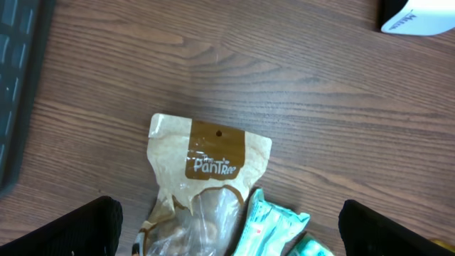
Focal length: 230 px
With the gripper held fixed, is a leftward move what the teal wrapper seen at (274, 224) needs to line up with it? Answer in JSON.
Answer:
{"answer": true}
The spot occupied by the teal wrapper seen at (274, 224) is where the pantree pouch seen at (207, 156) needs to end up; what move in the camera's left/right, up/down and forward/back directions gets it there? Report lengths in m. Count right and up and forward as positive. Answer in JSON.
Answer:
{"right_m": 0.077, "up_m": -0.084, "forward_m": 0.024}
